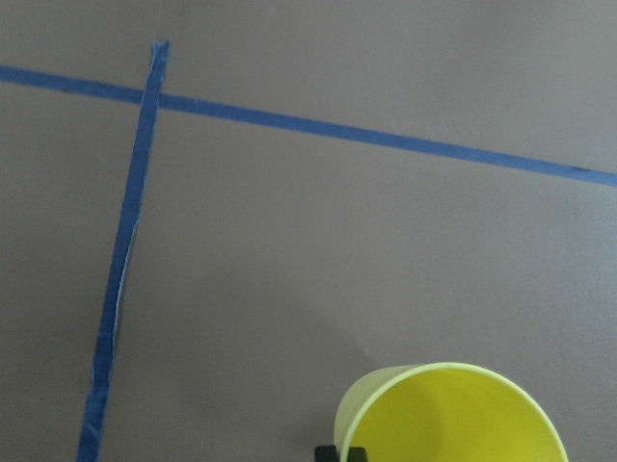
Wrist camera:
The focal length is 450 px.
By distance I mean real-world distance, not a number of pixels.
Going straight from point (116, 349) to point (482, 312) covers 23.2 centimeters.
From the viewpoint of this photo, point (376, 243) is 30.3 centimeters away.
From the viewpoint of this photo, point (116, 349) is 25.2 centimeters away.
